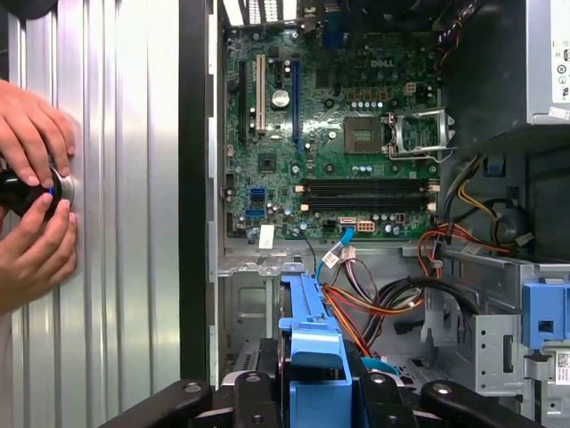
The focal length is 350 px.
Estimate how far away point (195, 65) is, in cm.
25.1
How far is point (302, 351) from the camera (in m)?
0.12
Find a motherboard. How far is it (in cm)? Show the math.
Position in the image: (317, 167)
Endpoints: (226, 133), (438, 135)
Apparent span = √((438 - 226)² + (135 - 133)²) = 212 px
Actual span ≈ 24.1 cm
Distance = focal length × actual span / apparent span = 350 × 24.1 / 212 = 39.8 cm
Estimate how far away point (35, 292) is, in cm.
40.7
